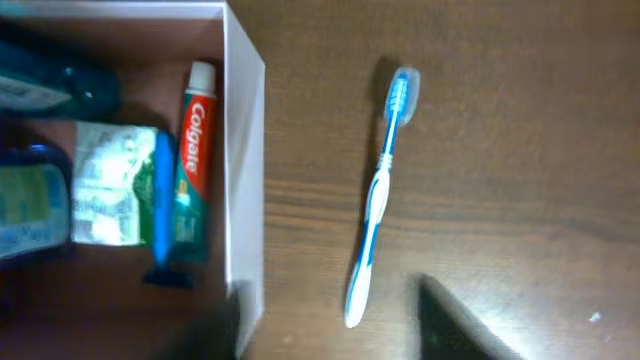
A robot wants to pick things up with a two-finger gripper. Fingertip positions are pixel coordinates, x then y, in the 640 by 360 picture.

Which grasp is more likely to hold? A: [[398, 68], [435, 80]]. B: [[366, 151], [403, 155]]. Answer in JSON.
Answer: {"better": "B", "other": "slips"}

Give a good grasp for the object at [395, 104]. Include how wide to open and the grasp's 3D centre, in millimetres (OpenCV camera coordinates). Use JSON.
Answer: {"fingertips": [[366, 138], [406, 149]], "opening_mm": 31, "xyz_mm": [51, -26, 240]}

